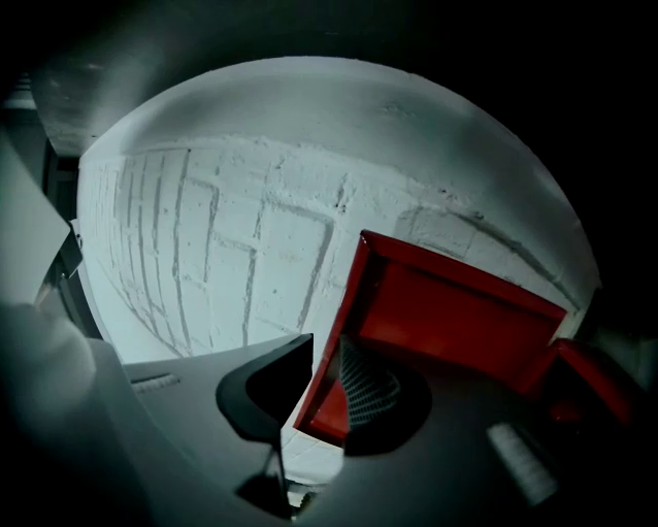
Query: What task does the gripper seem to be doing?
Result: It seems to be reaching toward or handling a red tray-like object.
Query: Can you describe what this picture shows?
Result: A dim, wide-angle view shows dark gripper fingers in front of a red tray-like object, with a pale surface marked with brick-like lines behind it.
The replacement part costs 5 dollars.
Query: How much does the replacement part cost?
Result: 5 dollars
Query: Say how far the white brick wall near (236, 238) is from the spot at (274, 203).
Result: 5.3 cm
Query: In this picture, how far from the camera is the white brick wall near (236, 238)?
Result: 13.8 cm
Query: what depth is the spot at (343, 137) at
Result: 9.9 cm
